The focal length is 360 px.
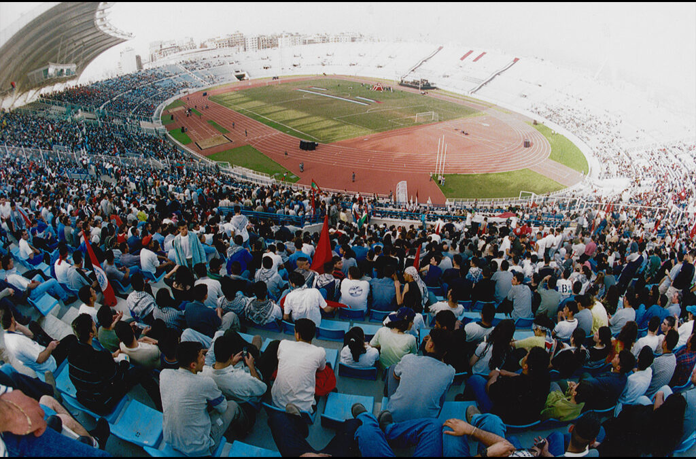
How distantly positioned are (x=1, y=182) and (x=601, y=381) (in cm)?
2435

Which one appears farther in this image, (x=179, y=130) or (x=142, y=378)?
(x=179, y=130)

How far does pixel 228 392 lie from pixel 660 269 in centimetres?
1032

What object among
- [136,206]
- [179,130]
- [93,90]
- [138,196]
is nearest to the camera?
[136,206]

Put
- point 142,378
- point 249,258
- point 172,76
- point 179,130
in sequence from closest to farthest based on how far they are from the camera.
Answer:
point 142,378 < point 249,258 < point 179,130 < point 172,76

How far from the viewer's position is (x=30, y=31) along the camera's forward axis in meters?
33.1

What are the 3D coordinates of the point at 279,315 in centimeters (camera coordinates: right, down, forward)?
(-99, 125, 516)

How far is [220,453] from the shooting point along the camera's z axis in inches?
132

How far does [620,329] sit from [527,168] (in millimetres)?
29595

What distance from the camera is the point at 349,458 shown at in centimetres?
280

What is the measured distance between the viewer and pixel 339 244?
9.28 meters

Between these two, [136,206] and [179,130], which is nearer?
[136,206]

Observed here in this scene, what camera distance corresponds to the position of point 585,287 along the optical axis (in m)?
7.38

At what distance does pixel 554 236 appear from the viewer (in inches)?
421

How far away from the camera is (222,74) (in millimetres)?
67625

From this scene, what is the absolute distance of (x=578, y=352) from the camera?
435 cm

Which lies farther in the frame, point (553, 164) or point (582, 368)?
point (553, 164)

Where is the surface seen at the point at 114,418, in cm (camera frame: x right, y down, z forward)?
(-243, 197, 372)

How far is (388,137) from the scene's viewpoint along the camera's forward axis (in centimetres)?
3900

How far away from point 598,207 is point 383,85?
48844 millimetres

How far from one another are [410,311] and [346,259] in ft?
9.26

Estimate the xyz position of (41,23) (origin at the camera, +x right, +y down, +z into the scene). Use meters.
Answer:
(-28.40, -19.06, 33.00)

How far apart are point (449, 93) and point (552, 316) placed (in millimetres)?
60617
